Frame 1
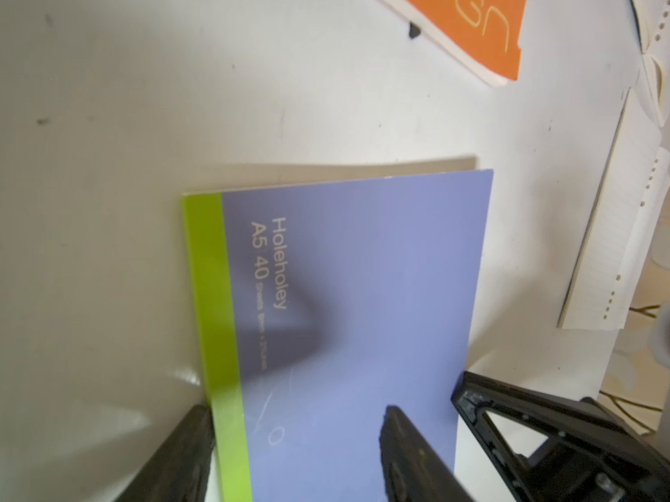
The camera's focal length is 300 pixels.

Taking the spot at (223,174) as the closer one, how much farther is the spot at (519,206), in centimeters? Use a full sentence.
The difference in camera distance, the spot at (519,206) minus the spot at (223,174), is 12.1 cm.
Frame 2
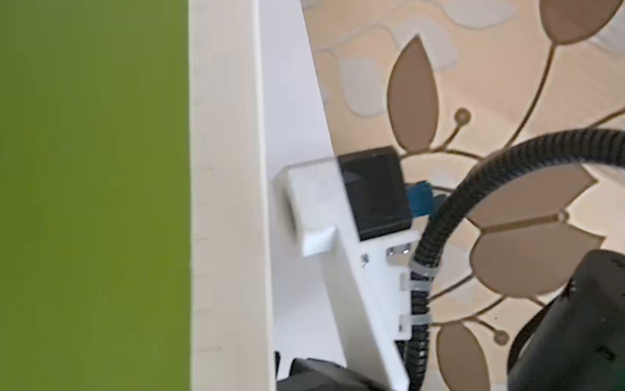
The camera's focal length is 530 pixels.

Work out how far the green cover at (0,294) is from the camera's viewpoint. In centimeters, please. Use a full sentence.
The distance between the lens and the green cover at (0,294) is 12.7 cm.
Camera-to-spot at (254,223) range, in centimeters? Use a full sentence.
The distance from the camera to the spot at (254,223) is 9.6 cm.
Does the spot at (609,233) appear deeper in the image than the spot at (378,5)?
no
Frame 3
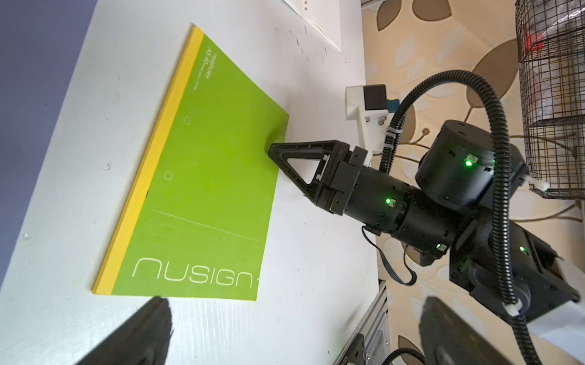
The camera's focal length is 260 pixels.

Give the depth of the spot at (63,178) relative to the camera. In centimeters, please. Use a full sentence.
From the lens, the spot at (63,178) is about 15.8 cm away.
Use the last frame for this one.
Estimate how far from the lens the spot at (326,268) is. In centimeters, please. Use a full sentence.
From the lens, the spot at (326,268) is about 43.8 cm away.
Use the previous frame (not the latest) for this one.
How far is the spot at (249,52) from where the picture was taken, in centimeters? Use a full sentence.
The distance from the camera to the spot at (249,52) is 10.5 cm.
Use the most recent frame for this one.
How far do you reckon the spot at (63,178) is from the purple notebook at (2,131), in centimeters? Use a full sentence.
The distance of the spot at (63,178) from the purple notebook at (2,131) is about 3.4 cm.
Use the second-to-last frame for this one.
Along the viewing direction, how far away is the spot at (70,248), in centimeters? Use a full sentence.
The depth of the spot at (70,248) is 11.6 cm.
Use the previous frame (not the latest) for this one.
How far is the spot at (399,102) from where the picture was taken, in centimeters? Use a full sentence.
Seen from the camera, the spot at (399,102) lies at a depth of 58.5 cm.
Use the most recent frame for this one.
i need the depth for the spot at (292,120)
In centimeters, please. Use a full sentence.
By my estimate, the spot at (292,120) is 36.4 cm from the camera.
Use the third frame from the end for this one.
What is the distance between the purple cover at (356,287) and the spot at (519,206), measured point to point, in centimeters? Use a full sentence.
The Euclidean distance from the purple cover at (356,287) to the spot at (519,206) measures 13.8 cm.
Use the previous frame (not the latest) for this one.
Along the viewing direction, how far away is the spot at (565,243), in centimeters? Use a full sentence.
The z-distance from the camera to the spot at (565,243) is 52.5 cm.
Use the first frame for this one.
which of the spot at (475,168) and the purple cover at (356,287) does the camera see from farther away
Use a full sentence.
For the spot at (475,168) versus the purple cover at (356,287), the deeper object is the spot at (475,168).
